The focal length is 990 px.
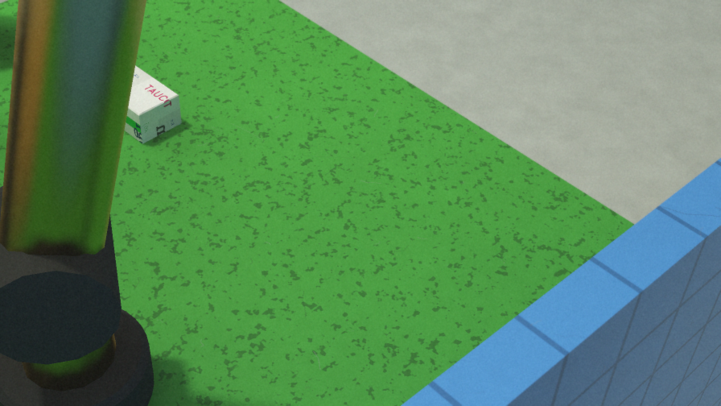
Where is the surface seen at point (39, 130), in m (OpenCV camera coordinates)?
(-0.139, -0.031, 0.428)

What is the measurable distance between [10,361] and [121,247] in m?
0.136

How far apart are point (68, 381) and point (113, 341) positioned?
0.033m

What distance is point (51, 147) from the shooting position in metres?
0.432

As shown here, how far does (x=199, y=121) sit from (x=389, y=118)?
0.491ft

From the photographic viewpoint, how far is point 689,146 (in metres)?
2.107

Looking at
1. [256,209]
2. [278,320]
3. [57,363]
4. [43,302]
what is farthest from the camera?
[256,209]

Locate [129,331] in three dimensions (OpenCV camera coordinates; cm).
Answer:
(-13.3, 7.4, 57.1)

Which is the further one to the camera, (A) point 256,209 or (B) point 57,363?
(A) point 256,209

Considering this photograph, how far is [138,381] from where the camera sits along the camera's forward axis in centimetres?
55.0

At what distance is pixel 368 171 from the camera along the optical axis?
740 mm

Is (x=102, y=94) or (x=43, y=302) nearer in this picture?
(x=102, y=94)

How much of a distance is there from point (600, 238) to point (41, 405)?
38.9 cm

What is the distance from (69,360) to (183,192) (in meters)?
0.226

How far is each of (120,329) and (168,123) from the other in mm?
233

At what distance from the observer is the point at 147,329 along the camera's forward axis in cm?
61.8

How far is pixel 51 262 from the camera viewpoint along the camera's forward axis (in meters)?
0.468

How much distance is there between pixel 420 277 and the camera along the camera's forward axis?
2.172 ft

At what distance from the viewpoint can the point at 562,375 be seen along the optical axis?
30.5 centimetres

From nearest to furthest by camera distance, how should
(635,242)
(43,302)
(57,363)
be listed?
1. (635,242)
2. (43,302)
3. (57,363)

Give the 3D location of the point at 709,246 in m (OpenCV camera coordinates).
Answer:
(0.123, 0.015, 0.347)

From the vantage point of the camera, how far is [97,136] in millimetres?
436
